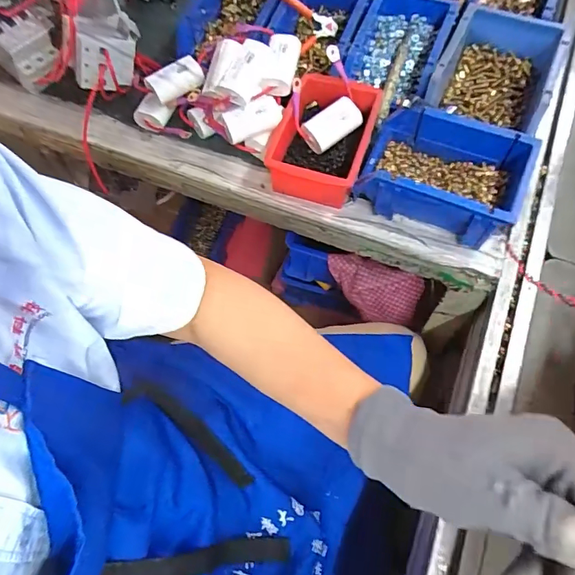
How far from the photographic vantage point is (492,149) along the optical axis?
0.48 m

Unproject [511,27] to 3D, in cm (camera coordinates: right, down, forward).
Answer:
(26.5, -30.8, 54.8)

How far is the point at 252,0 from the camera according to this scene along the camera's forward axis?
0.63 meters

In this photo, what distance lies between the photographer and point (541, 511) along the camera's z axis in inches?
7.99

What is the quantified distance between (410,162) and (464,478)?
376 mm

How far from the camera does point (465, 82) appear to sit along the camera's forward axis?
567mm

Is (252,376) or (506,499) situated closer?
(506,499)

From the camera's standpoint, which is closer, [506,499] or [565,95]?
[506,499]

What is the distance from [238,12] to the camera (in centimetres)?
63.1

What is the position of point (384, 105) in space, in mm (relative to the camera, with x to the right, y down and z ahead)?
(108, -203, 515)

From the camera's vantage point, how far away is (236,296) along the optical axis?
0.37 m

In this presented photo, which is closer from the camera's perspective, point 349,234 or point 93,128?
point 349,234

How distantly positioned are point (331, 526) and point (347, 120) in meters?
0.49

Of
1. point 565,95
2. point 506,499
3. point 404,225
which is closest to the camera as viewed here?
point 506,499

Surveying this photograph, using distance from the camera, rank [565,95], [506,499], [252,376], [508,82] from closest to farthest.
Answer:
[506,499] < [252,376] < [508,82] < [565,95]

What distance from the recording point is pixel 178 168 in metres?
0.54

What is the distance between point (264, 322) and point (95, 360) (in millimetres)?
128

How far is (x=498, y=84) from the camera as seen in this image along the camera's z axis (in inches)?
21.94

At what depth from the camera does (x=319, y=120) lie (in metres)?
0.52

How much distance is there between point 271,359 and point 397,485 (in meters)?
0.12

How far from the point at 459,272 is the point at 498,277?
3.7cm

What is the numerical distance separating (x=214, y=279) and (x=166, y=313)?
0.06 m

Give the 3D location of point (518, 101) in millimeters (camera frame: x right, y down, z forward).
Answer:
(271, -218, 542)
